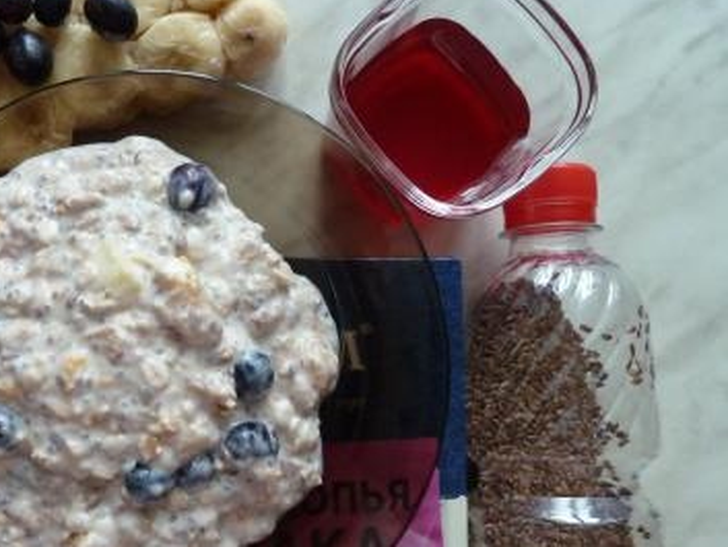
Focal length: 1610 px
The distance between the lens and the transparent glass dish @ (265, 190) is 50.1 centimeters.
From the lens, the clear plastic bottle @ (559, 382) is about 51.6 centimeters away.
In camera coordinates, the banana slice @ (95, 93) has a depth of 50.0 centimeters.
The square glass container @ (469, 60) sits 53.1 centimeters from the camera.
